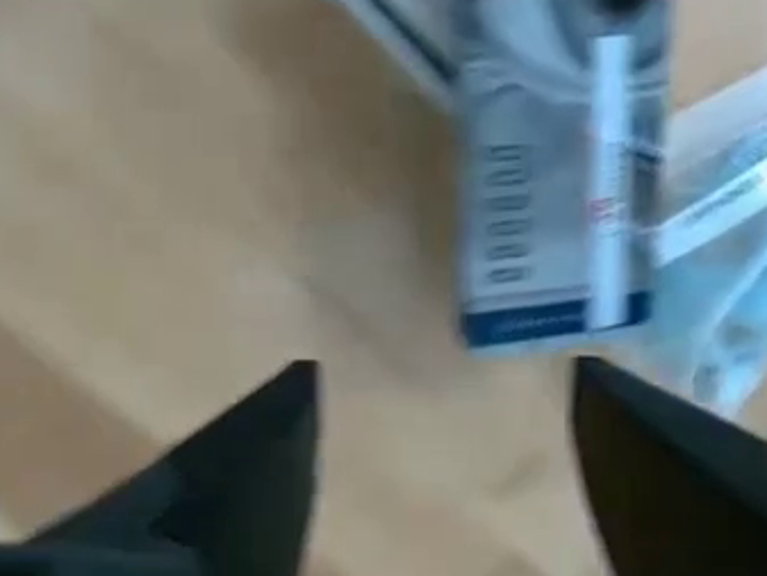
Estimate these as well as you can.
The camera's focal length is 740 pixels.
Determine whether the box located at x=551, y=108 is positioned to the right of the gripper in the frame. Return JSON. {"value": true}
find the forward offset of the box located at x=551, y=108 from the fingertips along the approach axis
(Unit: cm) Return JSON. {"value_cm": 7.8}
